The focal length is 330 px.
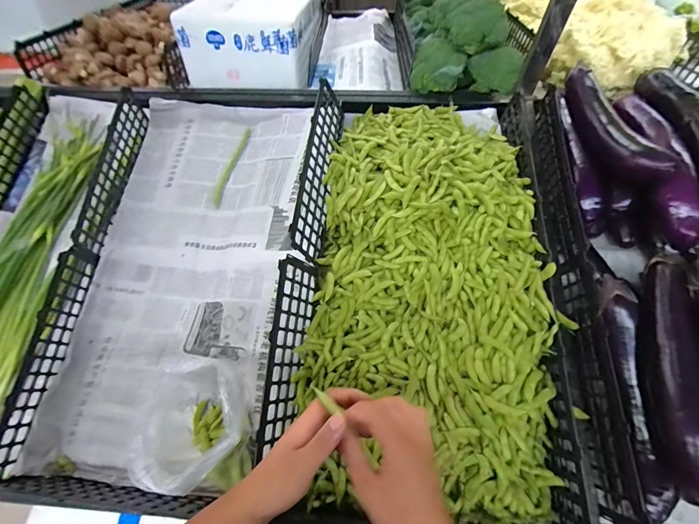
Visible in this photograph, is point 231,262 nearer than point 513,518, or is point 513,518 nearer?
point 513,518

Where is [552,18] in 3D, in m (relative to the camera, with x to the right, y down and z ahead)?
(0.382, -0.458, 0.620)

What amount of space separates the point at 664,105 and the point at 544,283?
0.420 m

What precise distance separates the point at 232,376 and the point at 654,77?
0.922m

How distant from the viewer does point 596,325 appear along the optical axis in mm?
501

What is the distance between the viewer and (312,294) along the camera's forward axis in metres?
0.564

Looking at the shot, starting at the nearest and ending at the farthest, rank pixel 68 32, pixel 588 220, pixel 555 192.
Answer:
1. pixel 588 220
2. pixel 555 192
3. pixel 68 32

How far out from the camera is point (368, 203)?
1.945 feet

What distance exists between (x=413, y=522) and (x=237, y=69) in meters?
0.928

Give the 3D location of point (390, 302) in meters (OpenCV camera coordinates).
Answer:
(0.068, 0.067, 0.544)

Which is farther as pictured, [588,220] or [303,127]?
[303,127]

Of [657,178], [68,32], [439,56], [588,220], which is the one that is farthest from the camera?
[68,32]

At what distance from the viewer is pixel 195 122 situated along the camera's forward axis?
77.3 centimetres

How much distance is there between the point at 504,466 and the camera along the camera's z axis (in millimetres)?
452

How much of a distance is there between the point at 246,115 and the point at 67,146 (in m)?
0.411

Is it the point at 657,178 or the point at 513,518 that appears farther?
the point at 657,178

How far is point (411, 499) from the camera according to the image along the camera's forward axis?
0.957 feet

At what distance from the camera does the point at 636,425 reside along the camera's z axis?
44.7 centimetres

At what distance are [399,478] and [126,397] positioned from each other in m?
0.509

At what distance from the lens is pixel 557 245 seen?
61.1cm

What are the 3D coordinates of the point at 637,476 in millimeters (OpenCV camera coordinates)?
(370, 276, 423)

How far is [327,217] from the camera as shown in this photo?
618 mm

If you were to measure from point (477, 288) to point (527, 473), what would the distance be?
10.73 inches
